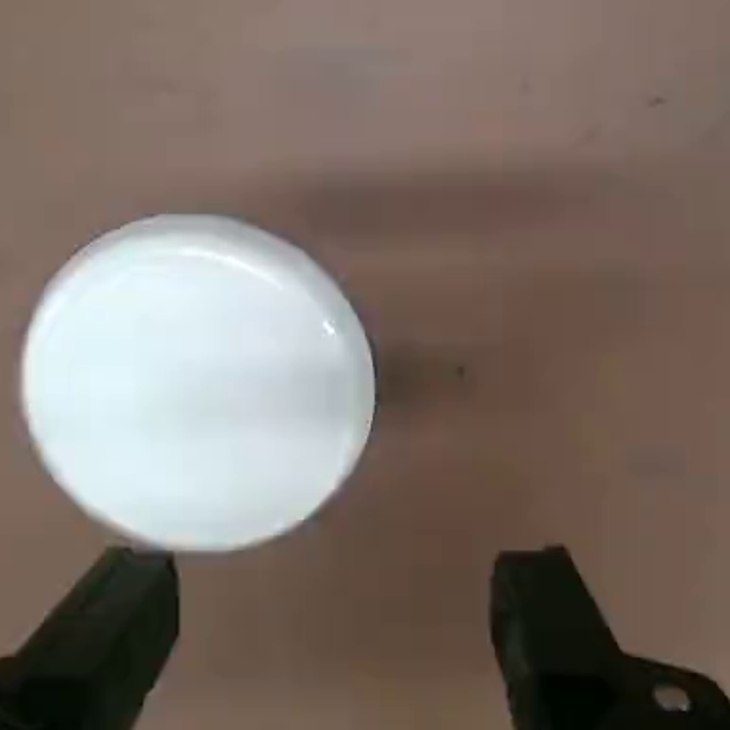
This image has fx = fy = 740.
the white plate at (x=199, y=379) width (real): 17.7 centimetres.
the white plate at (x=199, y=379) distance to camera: 36.2 centimetres.
